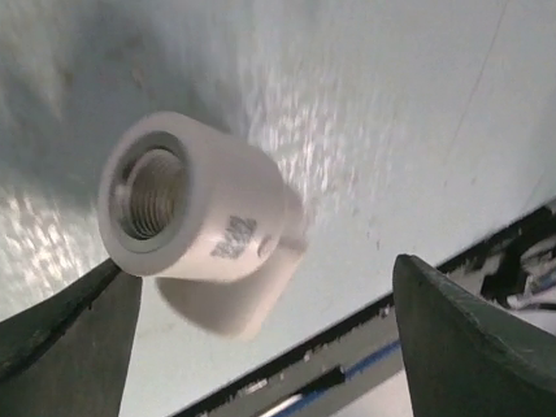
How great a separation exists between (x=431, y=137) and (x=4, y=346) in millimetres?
176

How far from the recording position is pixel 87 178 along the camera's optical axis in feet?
0.453

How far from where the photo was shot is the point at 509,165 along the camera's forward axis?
284 mm

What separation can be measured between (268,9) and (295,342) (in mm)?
191

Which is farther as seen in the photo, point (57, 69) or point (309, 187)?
point (309, 187)

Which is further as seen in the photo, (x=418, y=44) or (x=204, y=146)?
(x=418, y=44)

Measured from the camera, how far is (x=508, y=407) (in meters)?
0.078

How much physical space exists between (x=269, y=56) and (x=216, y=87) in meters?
0.016

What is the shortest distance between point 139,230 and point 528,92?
19.1cm

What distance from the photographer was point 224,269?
0.127 m

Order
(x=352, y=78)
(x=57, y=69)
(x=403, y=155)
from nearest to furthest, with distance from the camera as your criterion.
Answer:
(x=57, y=69)
(x=352, y=78)
(x=403, y=155)

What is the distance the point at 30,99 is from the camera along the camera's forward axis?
115 millimetres

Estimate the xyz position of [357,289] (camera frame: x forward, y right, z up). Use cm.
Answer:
(28.5, 4.1, -4.1)

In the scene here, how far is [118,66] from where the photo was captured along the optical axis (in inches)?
4.78

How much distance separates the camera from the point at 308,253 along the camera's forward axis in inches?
9.05

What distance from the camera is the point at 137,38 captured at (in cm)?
11.9

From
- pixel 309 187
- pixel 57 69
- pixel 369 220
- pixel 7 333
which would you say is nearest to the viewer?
pixel 7 333

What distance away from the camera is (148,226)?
11.8 cm

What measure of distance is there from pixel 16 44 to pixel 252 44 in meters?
0.055

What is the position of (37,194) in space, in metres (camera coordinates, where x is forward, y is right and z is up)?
(0.133, -0.058, 0.003)

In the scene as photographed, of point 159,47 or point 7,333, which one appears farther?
point 159,47

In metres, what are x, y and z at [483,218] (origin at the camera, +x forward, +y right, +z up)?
(0.317, 0.117, -0.006)

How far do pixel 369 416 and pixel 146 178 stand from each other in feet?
1.393
